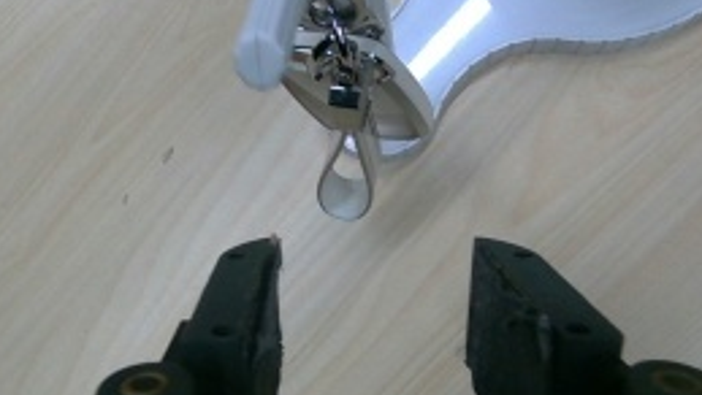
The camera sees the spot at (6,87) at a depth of 13 inches.
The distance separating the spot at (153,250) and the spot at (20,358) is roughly 4 inches.
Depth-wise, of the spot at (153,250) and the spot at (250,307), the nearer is the spot at (250,307).
